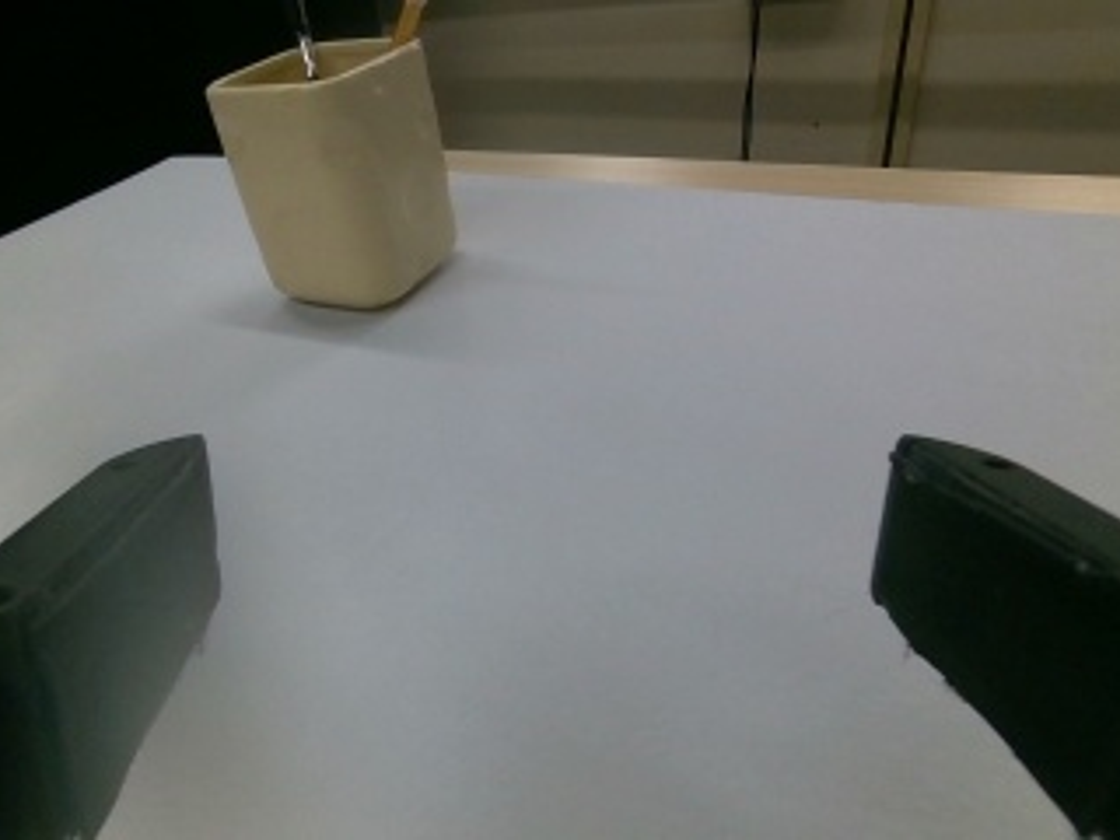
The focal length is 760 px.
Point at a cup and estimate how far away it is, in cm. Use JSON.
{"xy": [337, 169], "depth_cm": 32.7}
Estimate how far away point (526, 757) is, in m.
0.18
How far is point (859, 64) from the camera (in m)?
1.28
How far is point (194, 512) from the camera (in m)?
0.09
